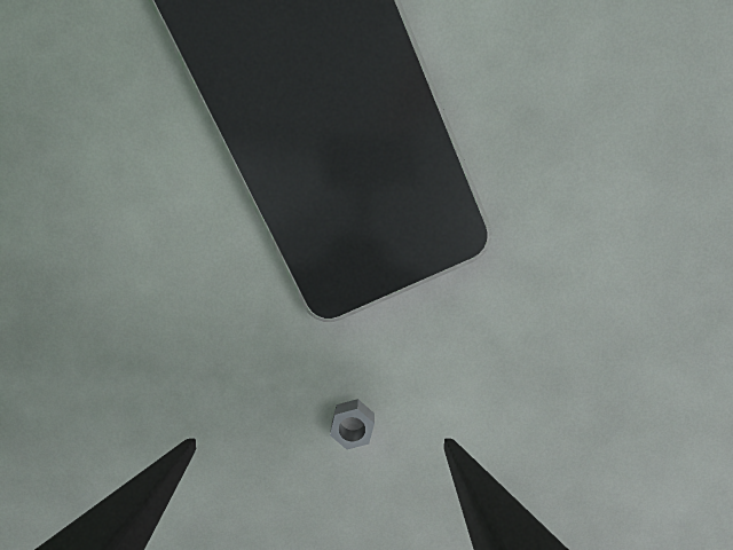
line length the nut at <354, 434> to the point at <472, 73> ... 0.145 metres.
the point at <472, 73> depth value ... 0.171 metres.
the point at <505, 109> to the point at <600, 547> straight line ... 0.191 metres.
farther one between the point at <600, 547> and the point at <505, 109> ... The point at <600, 547>.
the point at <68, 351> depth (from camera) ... 0.195 metres.
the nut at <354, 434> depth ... 0.198 metres.
